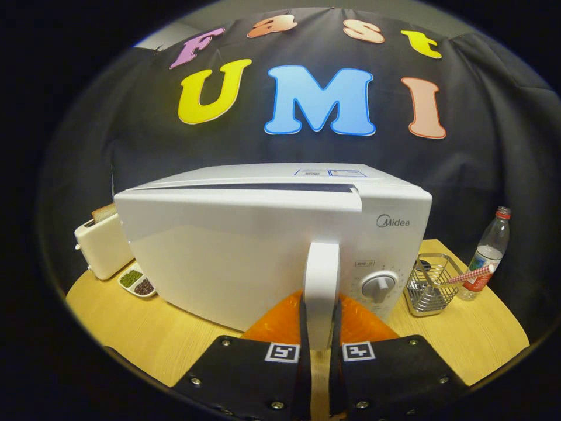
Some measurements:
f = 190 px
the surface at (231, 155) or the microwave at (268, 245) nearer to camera The microwave at (268, 245) is nearer the lens.
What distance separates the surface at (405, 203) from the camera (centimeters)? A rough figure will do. About 12cm.
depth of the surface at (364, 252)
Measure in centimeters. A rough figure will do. Approximately 14cm.
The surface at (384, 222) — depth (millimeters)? That's 131mm.
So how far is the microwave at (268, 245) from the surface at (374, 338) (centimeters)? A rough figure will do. About 11cm.
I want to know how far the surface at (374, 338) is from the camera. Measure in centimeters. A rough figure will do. 7cm from the camera.
